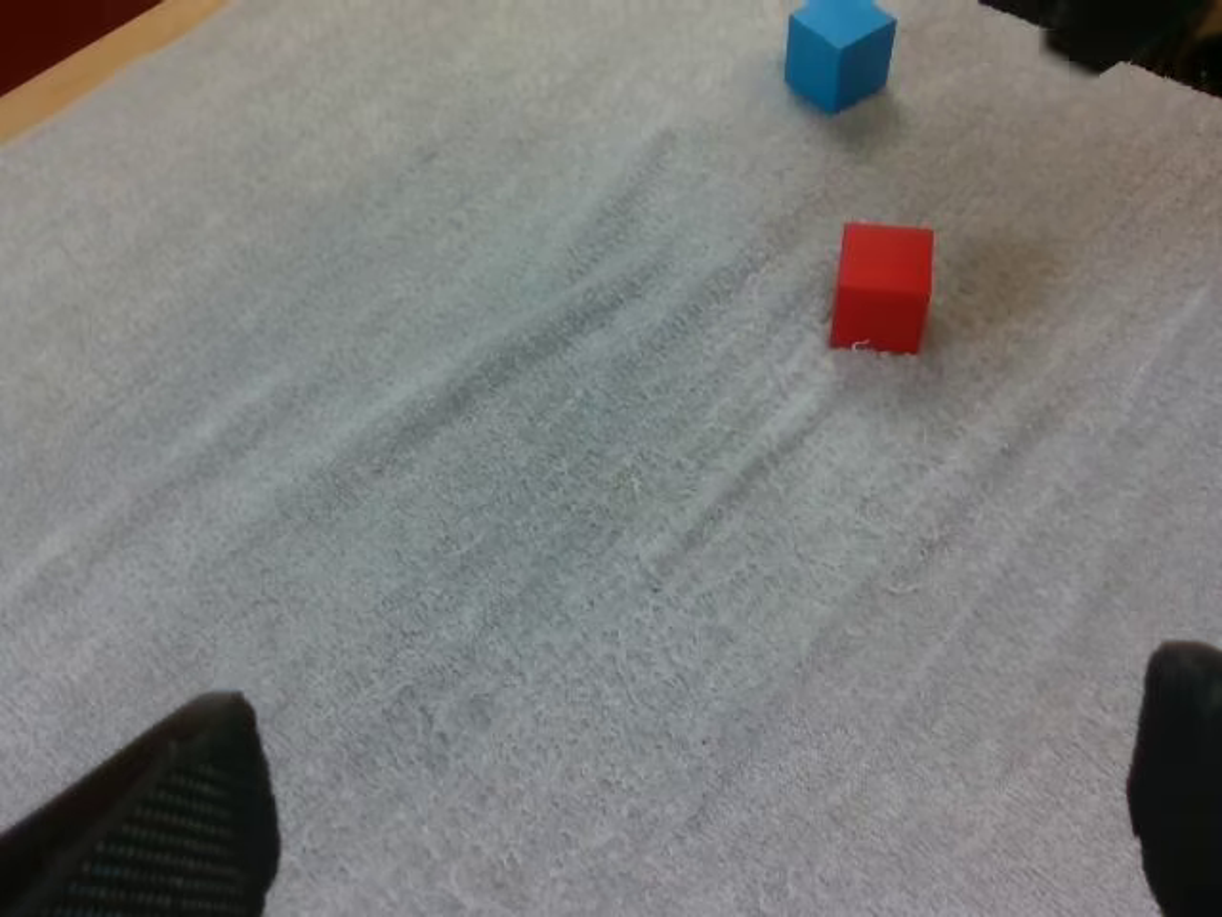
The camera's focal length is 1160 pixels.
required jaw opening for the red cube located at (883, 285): 4.0 centimetres.
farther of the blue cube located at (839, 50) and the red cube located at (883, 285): The blue cube.
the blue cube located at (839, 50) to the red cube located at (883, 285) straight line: 16.4 centimetres.
